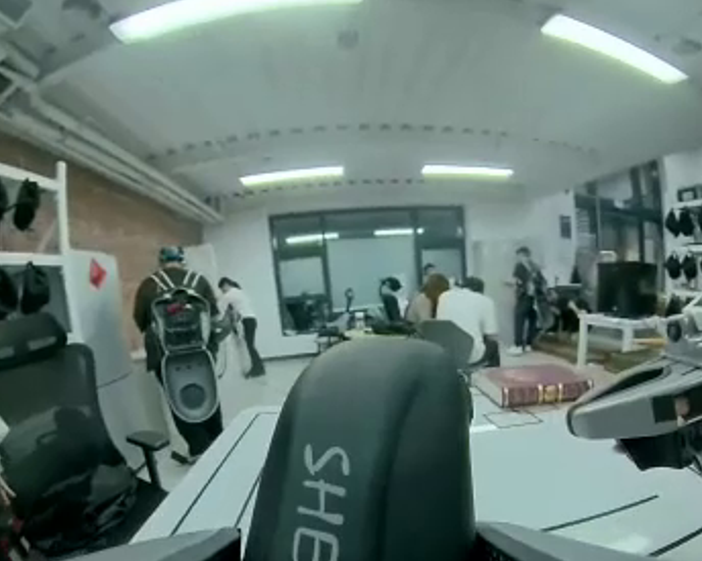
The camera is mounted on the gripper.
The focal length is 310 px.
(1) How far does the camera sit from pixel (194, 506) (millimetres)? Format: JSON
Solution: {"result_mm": 302}
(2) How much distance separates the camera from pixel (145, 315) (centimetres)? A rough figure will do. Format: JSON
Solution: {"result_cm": 183}
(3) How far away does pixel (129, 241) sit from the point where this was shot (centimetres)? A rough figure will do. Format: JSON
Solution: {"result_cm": 312}
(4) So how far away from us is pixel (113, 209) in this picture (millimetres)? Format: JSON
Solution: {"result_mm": 2895}
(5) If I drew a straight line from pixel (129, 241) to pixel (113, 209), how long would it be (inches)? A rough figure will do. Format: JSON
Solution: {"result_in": 16}
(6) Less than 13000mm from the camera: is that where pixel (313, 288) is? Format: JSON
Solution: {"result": true}
